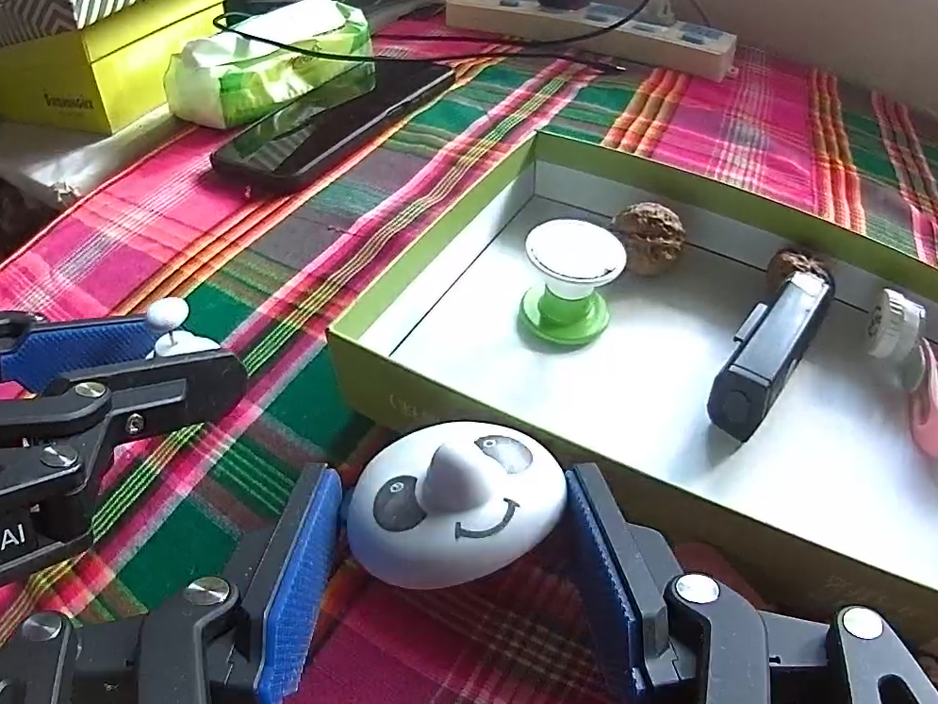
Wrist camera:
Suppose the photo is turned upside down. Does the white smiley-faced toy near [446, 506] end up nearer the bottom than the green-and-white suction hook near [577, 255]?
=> no
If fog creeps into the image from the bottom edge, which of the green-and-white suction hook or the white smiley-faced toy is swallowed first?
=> the white smiley-faced toy
